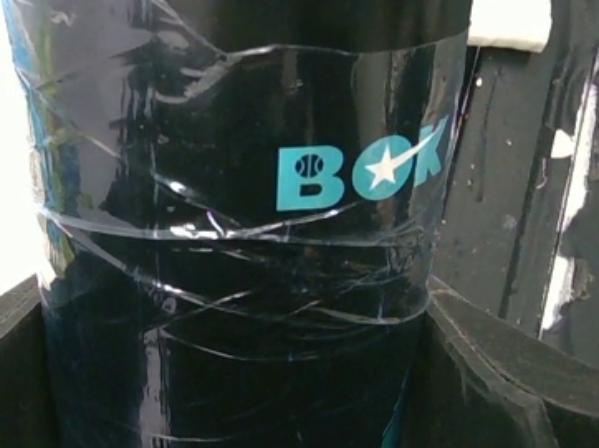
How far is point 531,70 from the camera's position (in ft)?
1.172

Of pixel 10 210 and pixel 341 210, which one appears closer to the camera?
pixel 341 210

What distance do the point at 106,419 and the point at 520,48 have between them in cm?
32.2

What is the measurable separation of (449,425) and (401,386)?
0.034 feet

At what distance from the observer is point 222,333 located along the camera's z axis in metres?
0.080

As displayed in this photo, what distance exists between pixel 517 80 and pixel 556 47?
0.100 feet

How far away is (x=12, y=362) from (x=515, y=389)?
71 millimetres

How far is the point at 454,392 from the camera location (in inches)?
3.63

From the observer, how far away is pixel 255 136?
68 millimetres

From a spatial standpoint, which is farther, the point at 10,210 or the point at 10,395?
the point at 10,210

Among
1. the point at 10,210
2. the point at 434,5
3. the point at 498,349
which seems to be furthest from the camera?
the point at 10,210

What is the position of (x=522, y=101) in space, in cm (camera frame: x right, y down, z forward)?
(12.0, -6.7, 35.4)

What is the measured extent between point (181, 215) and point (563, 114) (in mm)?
325

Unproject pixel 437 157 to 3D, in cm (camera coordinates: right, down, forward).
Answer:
(1.8, -0.9, 8.3)

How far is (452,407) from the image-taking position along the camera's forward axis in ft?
0.306

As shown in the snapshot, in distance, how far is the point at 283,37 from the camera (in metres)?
0.064

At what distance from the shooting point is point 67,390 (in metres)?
0.100

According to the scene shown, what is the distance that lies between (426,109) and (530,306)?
28.1cm

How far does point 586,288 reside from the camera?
33.6cm

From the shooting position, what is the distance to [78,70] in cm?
6.9

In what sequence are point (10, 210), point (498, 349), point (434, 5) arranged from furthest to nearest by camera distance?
point (10, 210)
point (498, 349)
point (434, 5)

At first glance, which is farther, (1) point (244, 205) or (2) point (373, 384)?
(2) point (373, 384)

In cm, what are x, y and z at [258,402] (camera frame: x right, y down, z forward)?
(-0.5, 2.3, 8.5)
